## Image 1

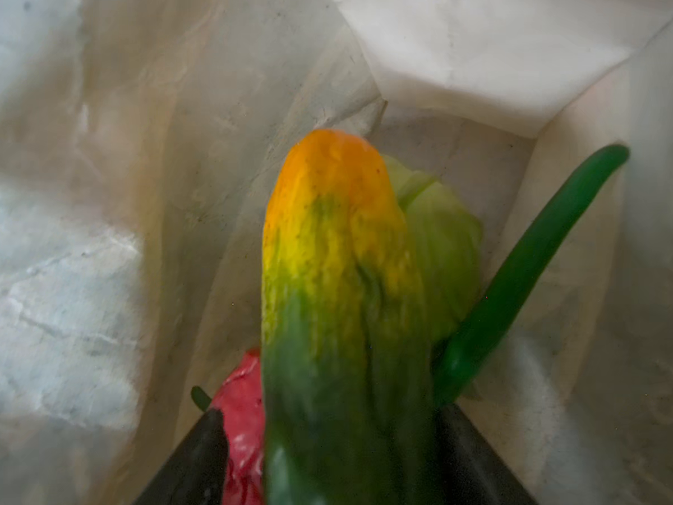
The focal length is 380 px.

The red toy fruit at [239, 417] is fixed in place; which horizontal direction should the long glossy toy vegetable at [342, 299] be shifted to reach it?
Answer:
left
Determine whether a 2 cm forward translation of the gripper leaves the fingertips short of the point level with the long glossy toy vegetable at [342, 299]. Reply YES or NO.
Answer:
NO
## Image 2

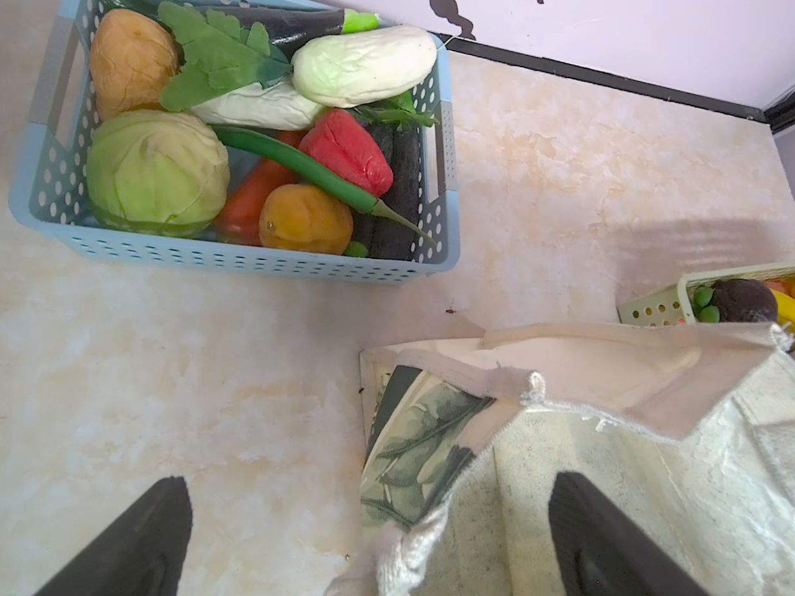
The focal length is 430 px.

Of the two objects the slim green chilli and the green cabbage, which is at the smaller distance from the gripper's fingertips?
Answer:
the green cabbage
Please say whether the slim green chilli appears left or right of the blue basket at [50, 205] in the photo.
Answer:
right
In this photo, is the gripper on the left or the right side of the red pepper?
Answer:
right
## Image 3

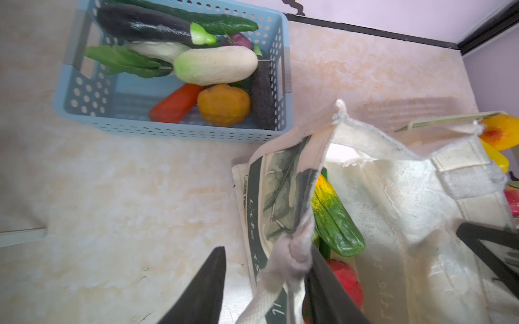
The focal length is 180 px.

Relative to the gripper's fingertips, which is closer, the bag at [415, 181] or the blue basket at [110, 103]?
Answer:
the bag
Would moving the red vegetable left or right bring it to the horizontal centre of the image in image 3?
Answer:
right
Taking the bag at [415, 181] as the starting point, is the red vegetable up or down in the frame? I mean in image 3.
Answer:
up
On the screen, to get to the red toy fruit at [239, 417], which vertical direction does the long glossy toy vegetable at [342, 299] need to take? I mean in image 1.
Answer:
down
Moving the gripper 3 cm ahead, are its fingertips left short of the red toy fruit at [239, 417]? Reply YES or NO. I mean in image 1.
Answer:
NO
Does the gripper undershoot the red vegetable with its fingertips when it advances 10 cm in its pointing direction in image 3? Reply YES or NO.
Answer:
YES
